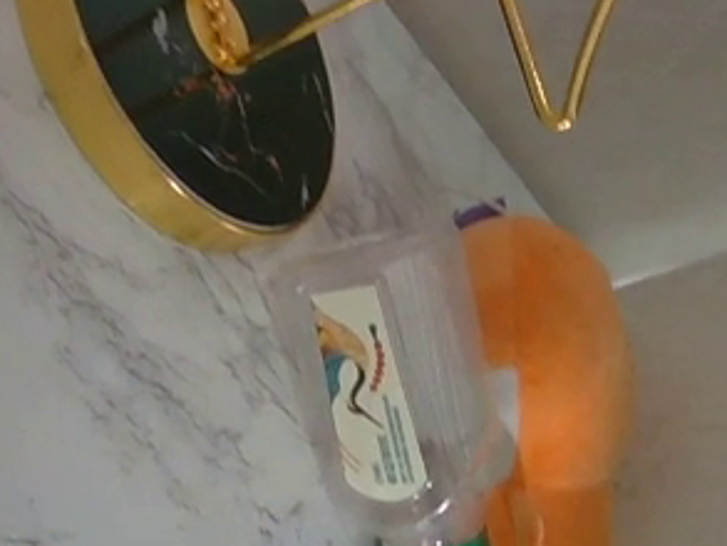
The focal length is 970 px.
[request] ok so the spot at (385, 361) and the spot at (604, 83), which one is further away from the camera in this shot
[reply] The spot at (604, 83)
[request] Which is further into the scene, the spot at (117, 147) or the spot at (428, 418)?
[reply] The spot at (428, 418)
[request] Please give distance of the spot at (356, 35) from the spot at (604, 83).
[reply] 7.4 inches
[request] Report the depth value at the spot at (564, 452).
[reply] 15.5 inches
